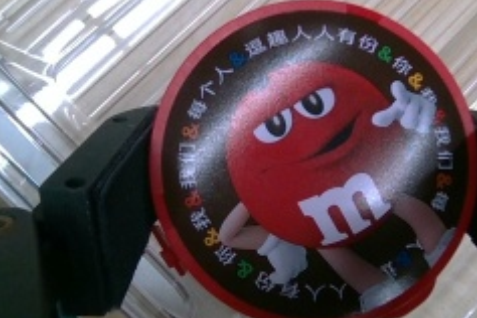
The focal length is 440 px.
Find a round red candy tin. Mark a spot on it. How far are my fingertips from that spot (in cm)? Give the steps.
Where the fingertips would meet: at (313, 166), depth ≈ 11.4 cm
Round red candy tin: at (314, 141), depth ≈ 7.2 cm
Ahead = object depth - fingertip depth = 7.2 - 11.4 = -4.2 cm
Right of the fingertips ≈ -0.3 cm
Down from the fingertips ≈ -0.7 cm
Straight-line distance = √(ahead² + right² + down²) = √((-4.2)² + (-0.3)² + (-0.7)²) = 4.3 cm
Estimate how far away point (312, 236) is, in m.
0.07
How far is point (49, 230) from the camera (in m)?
0.07
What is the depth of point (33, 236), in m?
0.06
